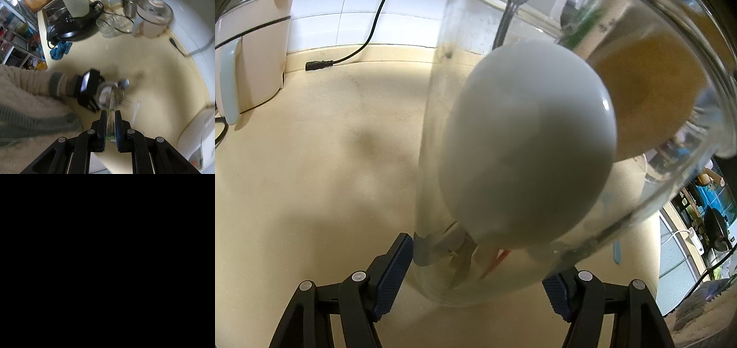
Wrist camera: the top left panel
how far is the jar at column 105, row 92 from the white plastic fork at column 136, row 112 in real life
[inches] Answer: It's about 8.2 inches.
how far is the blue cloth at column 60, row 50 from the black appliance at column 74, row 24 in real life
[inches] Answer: It's about 6.3 inches.
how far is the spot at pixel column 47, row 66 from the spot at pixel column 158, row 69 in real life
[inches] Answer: It's about 24.6 inches.
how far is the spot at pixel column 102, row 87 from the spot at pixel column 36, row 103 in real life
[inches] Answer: It's about 8.6 inches.
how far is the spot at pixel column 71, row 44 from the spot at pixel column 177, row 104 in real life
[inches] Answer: It's about 25.6 inches.
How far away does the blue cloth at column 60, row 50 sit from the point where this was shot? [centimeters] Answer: Around 45.8 centimeters.
